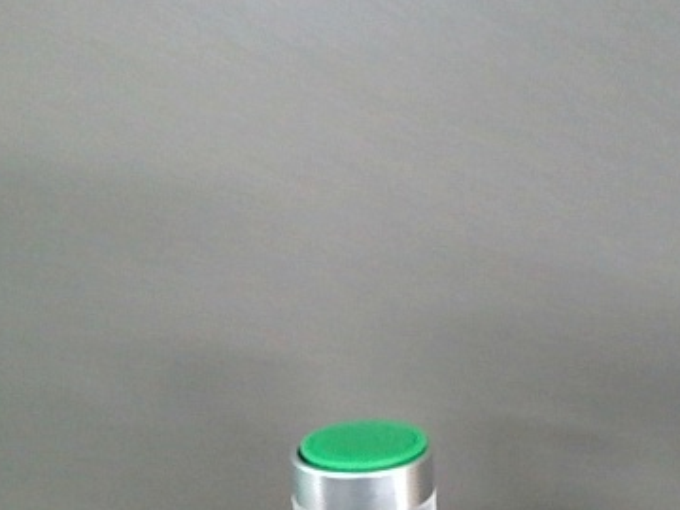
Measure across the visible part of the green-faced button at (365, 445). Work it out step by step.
True size ≈ 2.5 cm
Opposite edges: (301, 445), (427, 445)
Apparent size = 427 − 301 = 126 px
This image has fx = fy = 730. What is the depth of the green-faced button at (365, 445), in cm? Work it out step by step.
Depth = focal length × true size ÷ apparent size = 730 × 2.5 ÷ 126 = 14.5 cm
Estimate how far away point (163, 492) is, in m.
0.247
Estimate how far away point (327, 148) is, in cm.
20.9
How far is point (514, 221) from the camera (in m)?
0.208
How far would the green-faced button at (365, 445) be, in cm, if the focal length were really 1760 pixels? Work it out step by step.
Depth = focal length × true size ÷ apparent size = 1760 × 2.5 ÷ 126 = 34.9 cm
